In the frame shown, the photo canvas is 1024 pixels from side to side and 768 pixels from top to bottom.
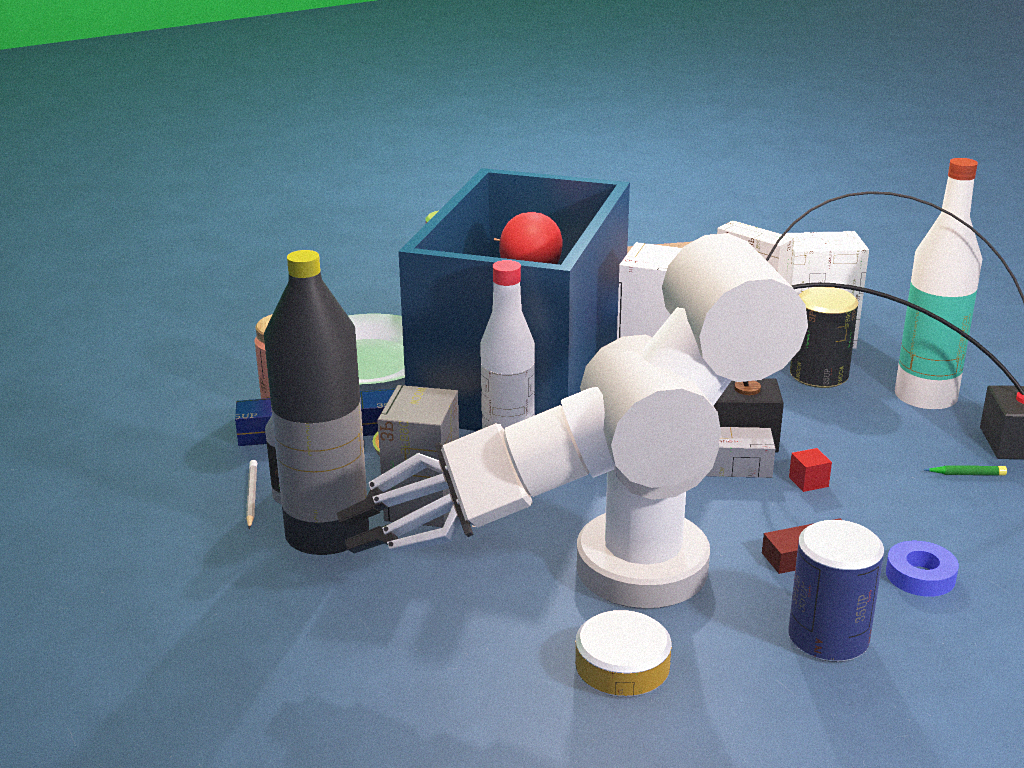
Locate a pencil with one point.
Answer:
(251, 492)

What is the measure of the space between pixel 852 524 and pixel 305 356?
0.527 meters

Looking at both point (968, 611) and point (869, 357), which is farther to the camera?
point (869, 357)

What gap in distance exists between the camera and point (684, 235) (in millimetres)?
2106

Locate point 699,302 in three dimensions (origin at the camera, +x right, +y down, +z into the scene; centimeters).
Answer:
(16.4, -7.1, 114.4)

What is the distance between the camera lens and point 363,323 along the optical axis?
5.871ft

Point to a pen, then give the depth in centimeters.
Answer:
(970,470), 145.8 centimeters

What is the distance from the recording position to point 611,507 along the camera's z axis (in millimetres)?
1257

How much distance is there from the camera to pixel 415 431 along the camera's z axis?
133.0cm

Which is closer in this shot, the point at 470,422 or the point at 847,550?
the point at 847,550

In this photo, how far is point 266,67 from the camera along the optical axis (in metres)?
3.052

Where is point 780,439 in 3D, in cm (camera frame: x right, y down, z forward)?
(31.5, 6.5, 153.7)

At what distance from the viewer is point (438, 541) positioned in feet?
3.926

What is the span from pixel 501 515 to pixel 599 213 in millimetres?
514

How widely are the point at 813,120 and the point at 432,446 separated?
1.606m

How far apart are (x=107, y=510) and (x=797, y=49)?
2290mm

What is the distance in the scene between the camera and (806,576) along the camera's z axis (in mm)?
1161

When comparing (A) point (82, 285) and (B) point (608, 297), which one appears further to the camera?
(A) point (82, 285)

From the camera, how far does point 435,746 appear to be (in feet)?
3.596
